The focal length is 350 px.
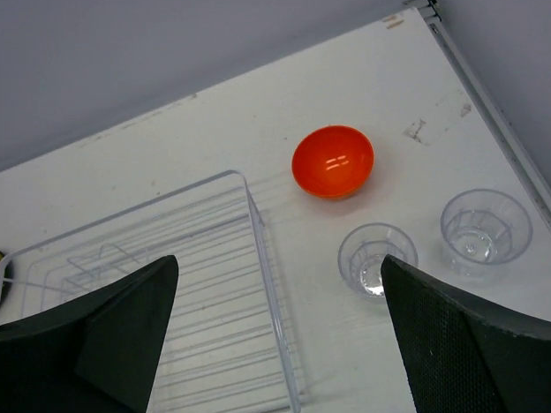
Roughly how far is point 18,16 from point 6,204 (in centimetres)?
39.3

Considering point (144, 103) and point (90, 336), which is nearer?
point (90, 336)

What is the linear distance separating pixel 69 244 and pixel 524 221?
70.2 cm

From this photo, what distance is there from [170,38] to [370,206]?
1.534 ft

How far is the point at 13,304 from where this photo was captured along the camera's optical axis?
2.043 feet

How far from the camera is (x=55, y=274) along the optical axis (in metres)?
0.622

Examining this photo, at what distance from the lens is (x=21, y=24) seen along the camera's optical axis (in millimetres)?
567

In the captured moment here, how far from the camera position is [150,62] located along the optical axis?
66.7 centimetres

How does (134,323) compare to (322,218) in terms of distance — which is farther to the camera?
(322,218)

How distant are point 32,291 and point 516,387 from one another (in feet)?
2.453

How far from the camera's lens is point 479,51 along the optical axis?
0.532m

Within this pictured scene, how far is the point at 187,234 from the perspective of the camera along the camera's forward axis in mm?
562

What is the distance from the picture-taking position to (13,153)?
2.647ft

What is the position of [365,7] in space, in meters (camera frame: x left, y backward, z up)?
(-0.166, -0.638, 0.368)

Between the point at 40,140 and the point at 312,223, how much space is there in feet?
2.215

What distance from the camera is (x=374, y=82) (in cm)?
57.3

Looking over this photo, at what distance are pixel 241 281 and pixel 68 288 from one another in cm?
32.6

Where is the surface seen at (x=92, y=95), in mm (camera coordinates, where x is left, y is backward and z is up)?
(374, -710, 226)

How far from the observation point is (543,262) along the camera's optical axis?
0.393m

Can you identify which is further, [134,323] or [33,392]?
[134,323]

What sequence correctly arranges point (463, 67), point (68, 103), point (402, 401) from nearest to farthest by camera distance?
point (402, 401) < point (463, 67) < point (68, 103)

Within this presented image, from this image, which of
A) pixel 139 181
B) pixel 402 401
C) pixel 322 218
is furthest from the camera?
pixel 139 181

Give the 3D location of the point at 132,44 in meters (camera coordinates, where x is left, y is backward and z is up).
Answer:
(0.258, -0.630, 0.293)
